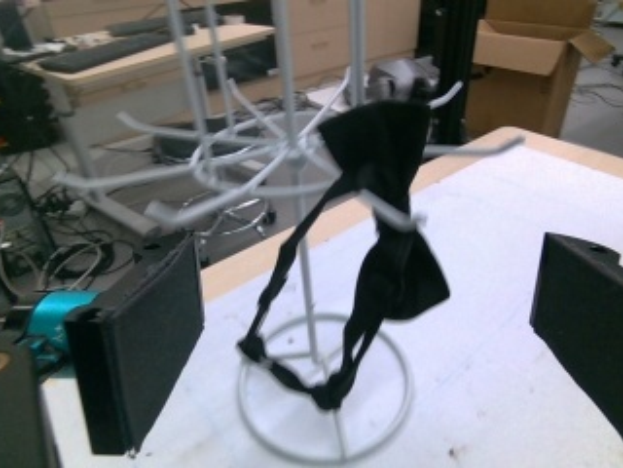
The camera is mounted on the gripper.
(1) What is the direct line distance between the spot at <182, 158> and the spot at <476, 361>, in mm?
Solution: Somewhere around 1066 mm.
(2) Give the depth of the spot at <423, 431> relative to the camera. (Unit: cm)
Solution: It's about 30.0 cm away.
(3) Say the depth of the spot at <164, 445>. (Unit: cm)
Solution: About 30.4 cm from the camera.
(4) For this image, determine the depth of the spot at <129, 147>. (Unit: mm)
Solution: Approximately 2292 mm.
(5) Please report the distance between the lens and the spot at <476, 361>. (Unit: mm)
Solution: Maybe 344 mm.
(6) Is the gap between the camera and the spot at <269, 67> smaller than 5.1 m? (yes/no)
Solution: Yes
